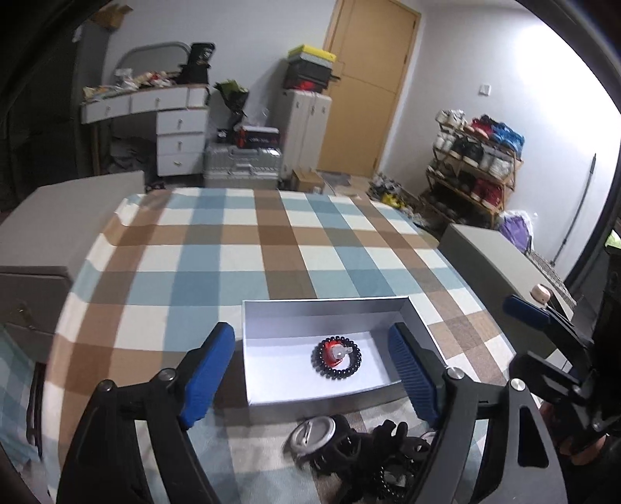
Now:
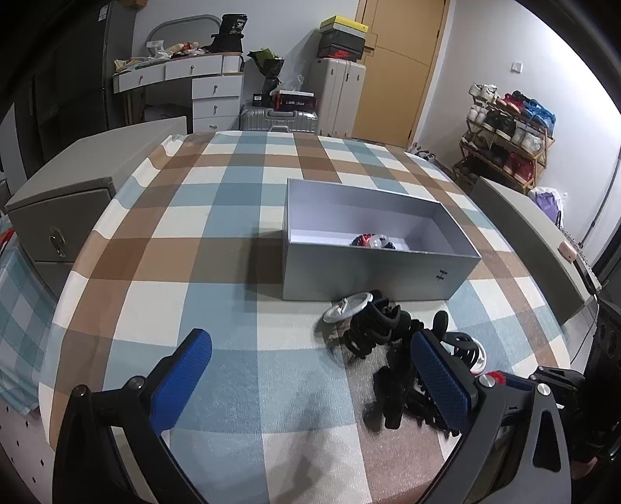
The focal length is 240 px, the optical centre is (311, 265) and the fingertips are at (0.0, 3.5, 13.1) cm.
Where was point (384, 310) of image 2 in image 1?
[345, 446]
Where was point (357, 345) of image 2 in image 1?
[322, 468]
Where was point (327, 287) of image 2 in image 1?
[291, 415]
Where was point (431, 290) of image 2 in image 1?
[395, 396]
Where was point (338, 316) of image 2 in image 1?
[303, 447]
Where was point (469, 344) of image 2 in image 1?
[425, 454]
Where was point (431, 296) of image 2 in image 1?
[394, 398]
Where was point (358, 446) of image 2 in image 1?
out of view
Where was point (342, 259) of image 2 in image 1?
[302, 403]
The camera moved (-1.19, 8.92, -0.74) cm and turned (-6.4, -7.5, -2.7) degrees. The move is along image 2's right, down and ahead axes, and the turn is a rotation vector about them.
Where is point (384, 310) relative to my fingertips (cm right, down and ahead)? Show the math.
Same point in image 1: (345, 446)
Lens distortion: too large to triangulate
Estimated depth ≈ 15.7 cm
Right of the camera ≈ 5.0 cm
Down from the camera ≈ 3.1 cm
From the fingertips = (right, down, depth) − fingertips = (5.0, 3.1, 15.7) − (0.0, 3.5, 13.1) = (5.0, -0.4, 2.6) cm
If I closed now, would that point be between the fingertips? no
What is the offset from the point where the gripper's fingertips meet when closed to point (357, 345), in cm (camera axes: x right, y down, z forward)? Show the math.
Same point in image 1: (322, 468)
Lens distortion: too large to triangulate
Estimated depth ≈ 16.1 cm
Right of the camera ≈ 3.3 cm
Down from the camera ≈ 5.7 cm
From the fingertips = (right, down, depth) − fingertips = (3.3, 5.7, 16.1) − (0.0, 3.5, 13.1) = (3.3, 2.2, 3.0) cm
If I closed now, would that point be between the fingertips? no
